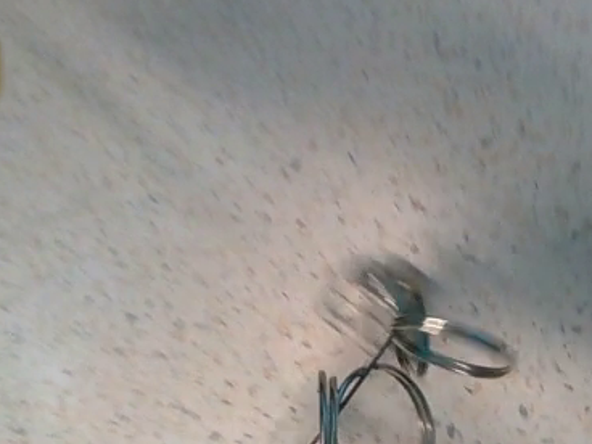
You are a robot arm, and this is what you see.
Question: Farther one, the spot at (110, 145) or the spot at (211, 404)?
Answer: the spot at (110, 145)

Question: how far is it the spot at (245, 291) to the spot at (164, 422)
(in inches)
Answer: ~2.6 inches

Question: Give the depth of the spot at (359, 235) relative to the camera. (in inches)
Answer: ~10.5 inches

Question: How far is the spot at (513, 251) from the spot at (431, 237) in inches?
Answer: ~1.3 inches

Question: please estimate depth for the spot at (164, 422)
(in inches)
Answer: ~10.5 inches

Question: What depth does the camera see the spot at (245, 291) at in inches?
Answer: ~10.9 inches

